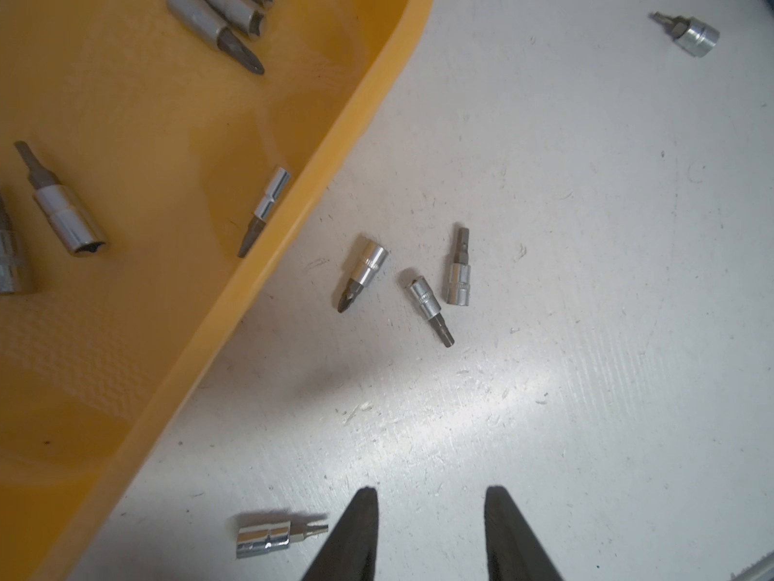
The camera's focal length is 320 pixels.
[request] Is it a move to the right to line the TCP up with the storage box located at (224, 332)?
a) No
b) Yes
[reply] a
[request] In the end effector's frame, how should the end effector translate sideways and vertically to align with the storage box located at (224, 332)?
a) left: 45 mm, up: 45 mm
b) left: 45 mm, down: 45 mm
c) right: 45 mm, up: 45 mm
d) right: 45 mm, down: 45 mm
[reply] a
